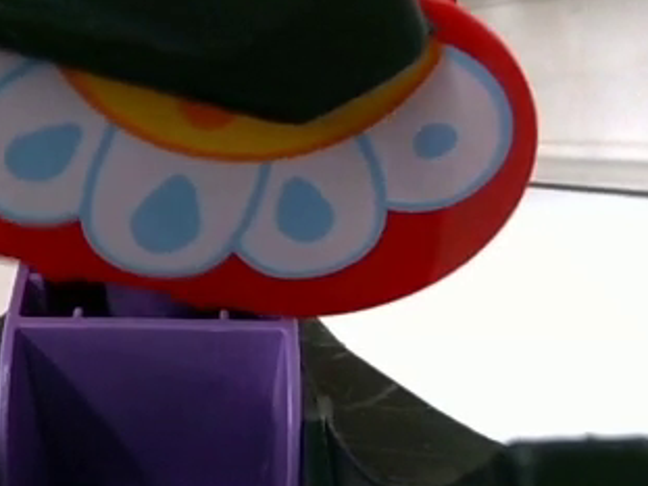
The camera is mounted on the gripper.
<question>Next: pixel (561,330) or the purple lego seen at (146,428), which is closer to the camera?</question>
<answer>The purple lego seen at (146,428).</answer>
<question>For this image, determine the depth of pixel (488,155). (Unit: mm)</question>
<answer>~82 mm.</answer>
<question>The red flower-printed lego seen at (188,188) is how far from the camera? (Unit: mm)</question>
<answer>~78 mm.</answer>
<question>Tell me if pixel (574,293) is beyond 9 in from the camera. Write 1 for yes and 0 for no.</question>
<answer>1</answer>
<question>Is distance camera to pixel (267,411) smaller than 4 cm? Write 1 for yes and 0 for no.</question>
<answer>0</answer>
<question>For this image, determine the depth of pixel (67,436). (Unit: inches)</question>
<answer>~3.7 in.</answer>
